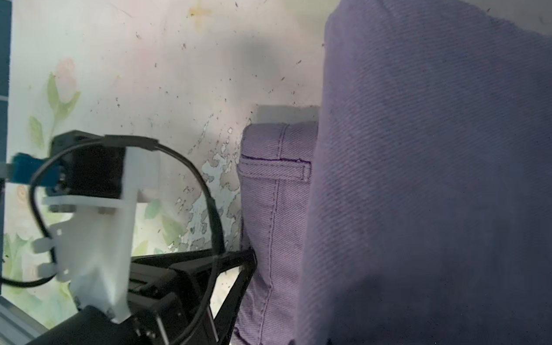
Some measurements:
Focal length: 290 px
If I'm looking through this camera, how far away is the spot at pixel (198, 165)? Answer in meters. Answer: 0.278
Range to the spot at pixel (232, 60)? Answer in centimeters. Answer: 25.8
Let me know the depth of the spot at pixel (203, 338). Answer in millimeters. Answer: 170
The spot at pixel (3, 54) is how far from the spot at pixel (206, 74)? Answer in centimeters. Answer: 35.4
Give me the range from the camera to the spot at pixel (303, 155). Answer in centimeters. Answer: 20.9
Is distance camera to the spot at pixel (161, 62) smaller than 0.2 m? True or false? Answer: False
